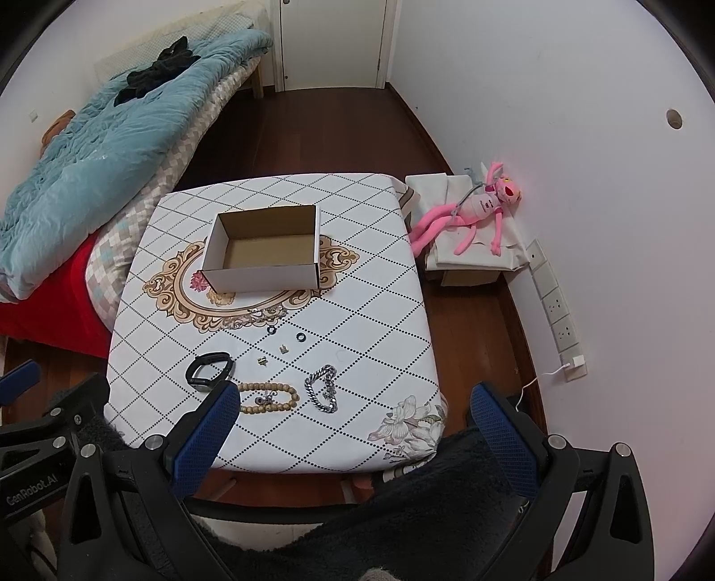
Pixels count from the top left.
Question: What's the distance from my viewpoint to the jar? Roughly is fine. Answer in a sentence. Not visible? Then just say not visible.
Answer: not visible

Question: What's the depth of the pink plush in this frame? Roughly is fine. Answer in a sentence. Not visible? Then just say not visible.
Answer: The camera sees the pink plush at a depth of 0.82 metres.

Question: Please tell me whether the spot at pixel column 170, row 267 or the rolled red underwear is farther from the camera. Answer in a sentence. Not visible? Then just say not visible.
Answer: not visible

